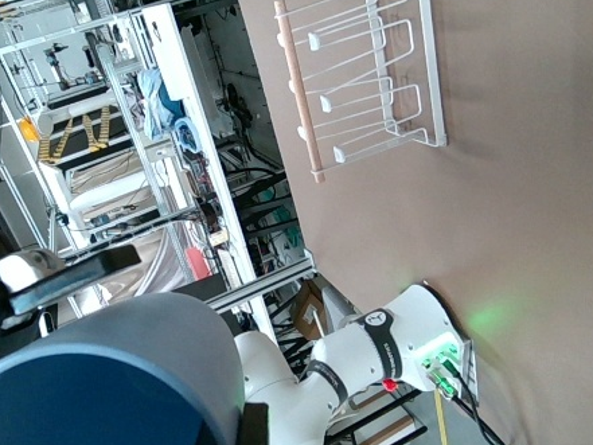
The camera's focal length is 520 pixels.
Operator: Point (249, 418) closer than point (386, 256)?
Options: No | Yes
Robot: Yes
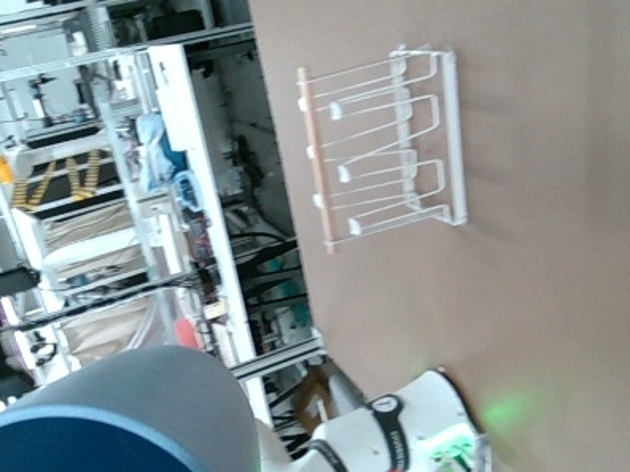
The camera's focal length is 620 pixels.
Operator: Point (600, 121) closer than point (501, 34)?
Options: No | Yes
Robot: Yes
